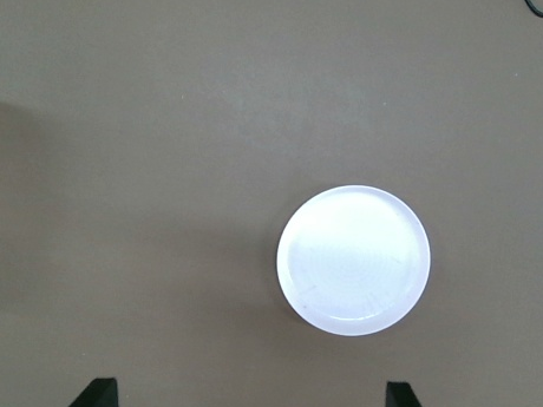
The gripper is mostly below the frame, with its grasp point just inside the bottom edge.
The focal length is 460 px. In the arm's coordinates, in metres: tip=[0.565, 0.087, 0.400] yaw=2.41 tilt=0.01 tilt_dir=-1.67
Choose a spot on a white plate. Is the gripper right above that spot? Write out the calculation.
White plate: at (352, 248)
Going straight down, the gripper lands at: (277, 240)
Offset right in the picture ~ 0.091 m
Offset up in the picture ~ -0.011 m
Picture right, in the arm's axes = (cos(yaw), sin(yaw)) = (cos(2.41), sin(2.41)) = (-0.744, 0.668)
Picture up, in the arm's axes = (-sin(yaw), cos(yaw)) = (-0.668, -0.744)
Move = offset right * picture right + offset up * picture up = 0.091 * (-0.744, 0.668) + (-0.011) * (-0.668, -0.744) = (-0.060, 0.069) m
Goal = tip + move = (0.565, 0.087) + (-0.060, 0.069) = (0.505, 0.156) m
Distance to move = sqrt((-0.060)**2 + 0.069**2) = 0.091 m
Lined up (within 0.02 m)? 0.091 >= 0.02, so no
